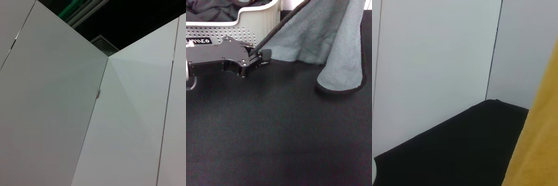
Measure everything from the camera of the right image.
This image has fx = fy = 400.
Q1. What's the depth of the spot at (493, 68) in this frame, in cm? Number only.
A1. 92.1

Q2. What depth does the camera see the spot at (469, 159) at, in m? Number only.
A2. 0.632

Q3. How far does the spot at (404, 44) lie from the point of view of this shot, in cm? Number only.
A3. 61.5

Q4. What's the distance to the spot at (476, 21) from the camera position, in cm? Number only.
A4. 80.3

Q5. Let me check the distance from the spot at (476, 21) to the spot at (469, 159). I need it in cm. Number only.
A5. 30.4

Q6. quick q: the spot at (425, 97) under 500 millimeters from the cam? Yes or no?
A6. no

